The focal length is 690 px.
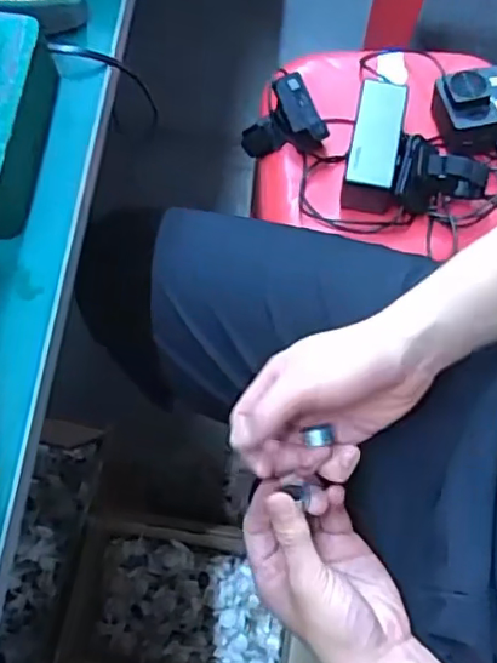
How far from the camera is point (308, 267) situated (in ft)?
1.84

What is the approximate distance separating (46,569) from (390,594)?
0.56 metres

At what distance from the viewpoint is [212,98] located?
1.50 m

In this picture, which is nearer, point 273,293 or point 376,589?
point 376,589

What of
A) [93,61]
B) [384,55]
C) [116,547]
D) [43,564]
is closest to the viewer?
[93,61]

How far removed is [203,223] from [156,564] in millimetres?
547

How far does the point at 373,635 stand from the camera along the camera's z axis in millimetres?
432

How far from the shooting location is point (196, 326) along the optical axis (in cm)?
54.9

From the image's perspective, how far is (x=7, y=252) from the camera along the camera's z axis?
40.0 centimetres

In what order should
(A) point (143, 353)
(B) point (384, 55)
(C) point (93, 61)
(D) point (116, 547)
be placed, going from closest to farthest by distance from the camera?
(C) point (93, 61) < (A) point (143, 353) < (B) point (384, 55) < (D) point (116, 547)

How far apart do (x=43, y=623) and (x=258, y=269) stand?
0.60 meters

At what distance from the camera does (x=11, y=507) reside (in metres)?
0.35

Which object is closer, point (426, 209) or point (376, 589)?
point (376, 589)

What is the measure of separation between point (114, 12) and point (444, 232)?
14.54 inches

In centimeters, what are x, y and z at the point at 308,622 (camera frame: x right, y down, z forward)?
(3.9, 18.3, 43.0)

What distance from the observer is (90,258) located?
0.60 meters

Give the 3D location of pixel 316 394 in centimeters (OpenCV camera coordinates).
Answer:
(4.4, 4.0, 43.1)

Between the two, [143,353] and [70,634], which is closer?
[143,353]

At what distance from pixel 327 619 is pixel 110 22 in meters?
0.45

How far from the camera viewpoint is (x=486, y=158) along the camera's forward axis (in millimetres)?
721

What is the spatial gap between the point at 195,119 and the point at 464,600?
49.45 inches

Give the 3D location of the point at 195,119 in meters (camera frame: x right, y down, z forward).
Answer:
(-0.109, -0.454, 1.494)

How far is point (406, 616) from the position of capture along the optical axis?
45.5 centimetres
